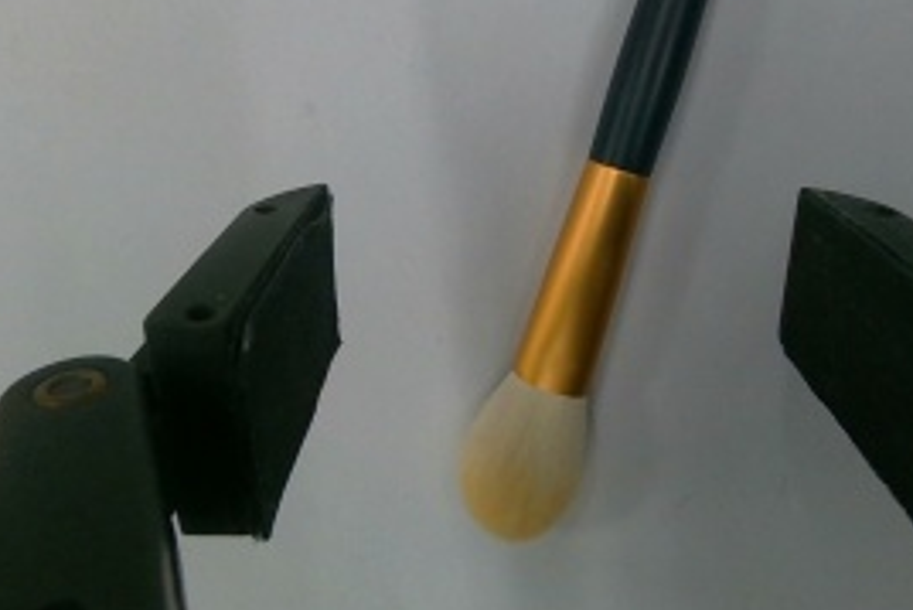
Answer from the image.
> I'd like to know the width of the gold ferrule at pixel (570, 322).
1.4 cm
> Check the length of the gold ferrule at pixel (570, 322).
4.6 cm
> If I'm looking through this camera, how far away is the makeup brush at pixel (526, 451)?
15.1 cm
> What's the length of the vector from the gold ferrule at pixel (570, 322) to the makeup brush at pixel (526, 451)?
2.8 cm
